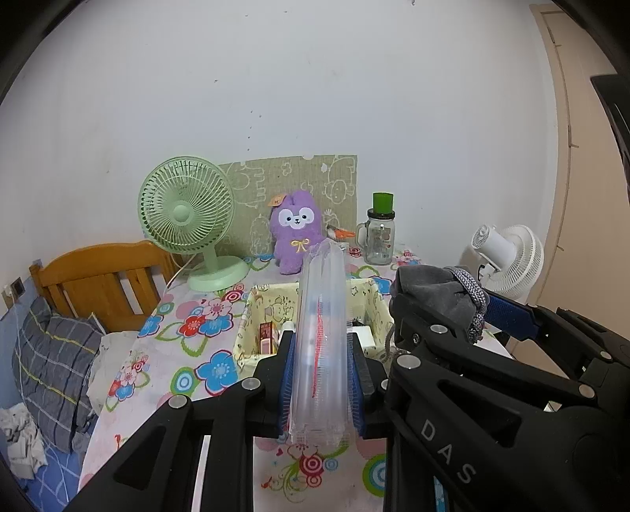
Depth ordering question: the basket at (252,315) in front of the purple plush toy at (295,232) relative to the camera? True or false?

True.

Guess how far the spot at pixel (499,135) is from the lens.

Looks like 23.9 inches.

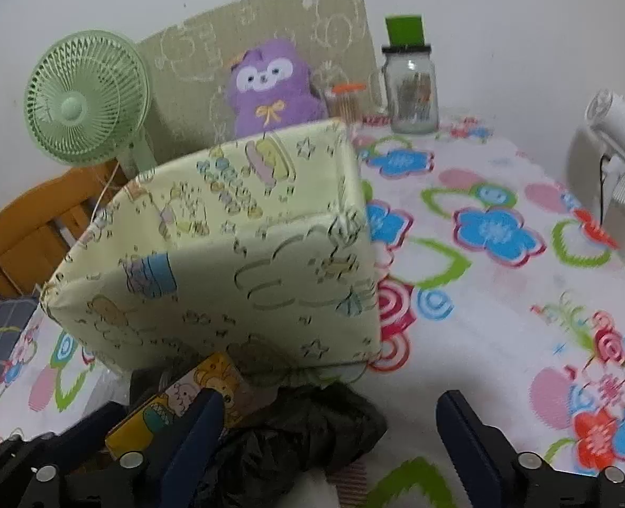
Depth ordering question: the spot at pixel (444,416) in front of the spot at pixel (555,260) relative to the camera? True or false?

True.

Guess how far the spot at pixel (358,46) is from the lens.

Looks like 19.4 inches.

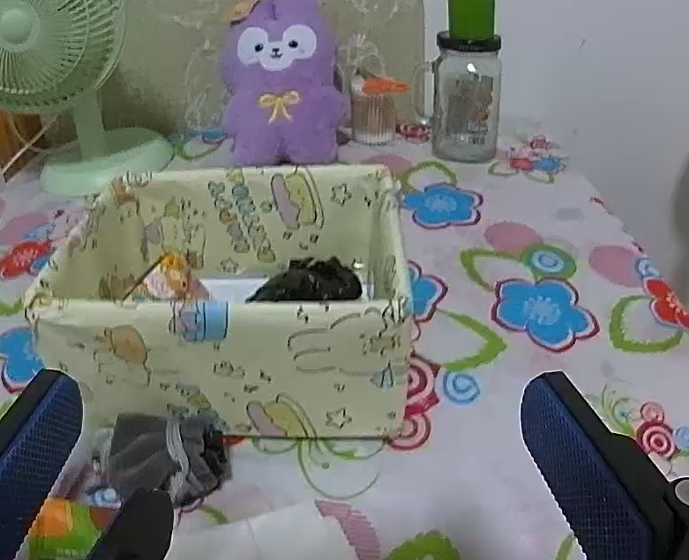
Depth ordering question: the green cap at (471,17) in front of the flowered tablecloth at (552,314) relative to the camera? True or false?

False.

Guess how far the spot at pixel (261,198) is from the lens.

Looks like 14.5 inches.

